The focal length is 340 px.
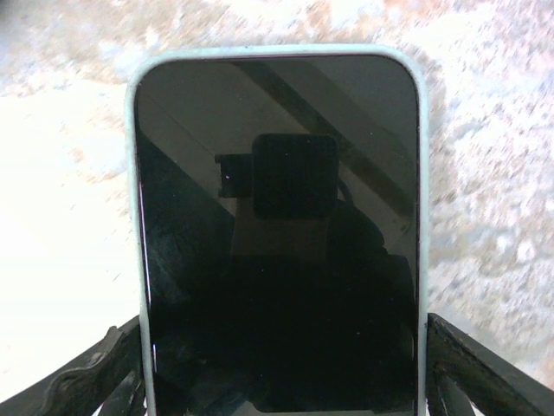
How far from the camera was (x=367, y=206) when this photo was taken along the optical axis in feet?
0.278

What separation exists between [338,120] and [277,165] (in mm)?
19

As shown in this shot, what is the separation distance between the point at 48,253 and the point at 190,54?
0.228 feet

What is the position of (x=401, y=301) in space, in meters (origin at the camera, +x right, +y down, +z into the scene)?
(0.031, 0.024, 0.087)

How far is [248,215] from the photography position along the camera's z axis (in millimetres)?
84

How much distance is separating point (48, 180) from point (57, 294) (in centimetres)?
3.3

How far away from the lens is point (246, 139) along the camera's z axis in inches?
3.26

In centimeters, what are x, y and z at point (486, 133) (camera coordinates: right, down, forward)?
(5.8, -2.1, 9.5)

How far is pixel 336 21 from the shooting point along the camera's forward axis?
90mm

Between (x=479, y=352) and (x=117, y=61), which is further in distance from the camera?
(x=117, y=61)

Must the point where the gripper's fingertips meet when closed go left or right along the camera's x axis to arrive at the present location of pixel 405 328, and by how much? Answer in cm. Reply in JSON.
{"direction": "right", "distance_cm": 3.0}

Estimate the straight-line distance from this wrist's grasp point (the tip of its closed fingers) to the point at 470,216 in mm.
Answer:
63

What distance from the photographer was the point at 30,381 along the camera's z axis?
0.103m

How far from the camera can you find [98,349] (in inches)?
2.82

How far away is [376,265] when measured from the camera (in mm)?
86

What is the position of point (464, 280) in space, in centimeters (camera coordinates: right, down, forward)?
(5.5, 2.2, 10.1)

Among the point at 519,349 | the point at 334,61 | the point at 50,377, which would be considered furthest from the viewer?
the point at 519,349

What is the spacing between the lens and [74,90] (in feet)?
0.300

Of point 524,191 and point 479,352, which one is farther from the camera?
point 524,191

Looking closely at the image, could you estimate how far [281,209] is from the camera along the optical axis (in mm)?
84

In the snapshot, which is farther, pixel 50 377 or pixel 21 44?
pixel 21 44

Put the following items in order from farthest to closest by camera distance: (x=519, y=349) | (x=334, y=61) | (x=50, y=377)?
(x=519, y=349), (x=334, y=61), (x=50, y=377)

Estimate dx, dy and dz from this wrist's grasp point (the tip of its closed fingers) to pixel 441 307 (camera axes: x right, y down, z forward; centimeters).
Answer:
(4.7, -0.5, 0.7)

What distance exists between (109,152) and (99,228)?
2.2 centimetres

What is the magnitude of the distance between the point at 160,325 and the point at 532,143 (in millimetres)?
114
